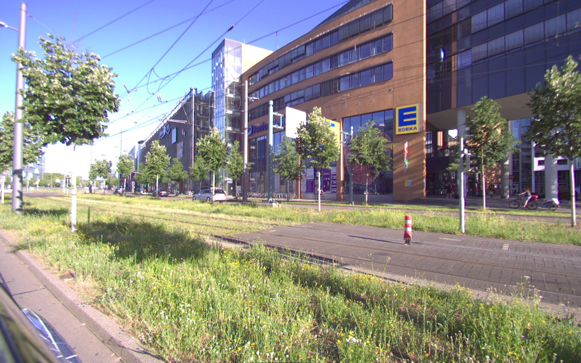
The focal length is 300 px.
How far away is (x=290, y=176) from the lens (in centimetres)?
3578

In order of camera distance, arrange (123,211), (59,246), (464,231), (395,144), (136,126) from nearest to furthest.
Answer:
(59,246)
(464,231)
(123,211)
(136,126)
(395,144)

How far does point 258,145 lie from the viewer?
58.3 meters

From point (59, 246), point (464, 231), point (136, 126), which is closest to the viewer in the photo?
point (59, 246)

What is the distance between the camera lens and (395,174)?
3342 cm

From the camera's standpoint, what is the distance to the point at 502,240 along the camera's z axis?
374 inches

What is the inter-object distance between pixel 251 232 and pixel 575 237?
10.6 meters

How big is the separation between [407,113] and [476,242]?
84.6 ft

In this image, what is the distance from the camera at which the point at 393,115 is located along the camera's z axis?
111ft

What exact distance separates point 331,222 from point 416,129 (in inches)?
867

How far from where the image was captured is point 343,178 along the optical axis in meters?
38.6

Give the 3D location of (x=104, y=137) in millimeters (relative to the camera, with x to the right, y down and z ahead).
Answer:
(-5784, -1344, 9638)

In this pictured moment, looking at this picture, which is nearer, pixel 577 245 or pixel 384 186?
pixel 577 245

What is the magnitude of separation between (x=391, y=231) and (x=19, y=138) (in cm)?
1663

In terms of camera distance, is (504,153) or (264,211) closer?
(264,211)

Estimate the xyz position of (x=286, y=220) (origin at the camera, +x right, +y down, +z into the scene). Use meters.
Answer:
(0.01, 2.04, 15.63)

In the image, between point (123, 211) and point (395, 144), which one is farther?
point (395, 144)

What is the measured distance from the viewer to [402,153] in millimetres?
33047

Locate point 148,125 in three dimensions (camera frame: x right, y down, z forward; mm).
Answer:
(-8979, -3494, 19727)

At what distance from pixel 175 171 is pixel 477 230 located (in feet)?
173

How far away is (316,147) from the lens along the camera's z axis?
17.4 meters

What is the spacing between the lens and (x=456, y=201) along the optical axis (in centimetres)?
2924

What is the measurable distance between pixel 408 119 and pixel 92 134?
3039cm
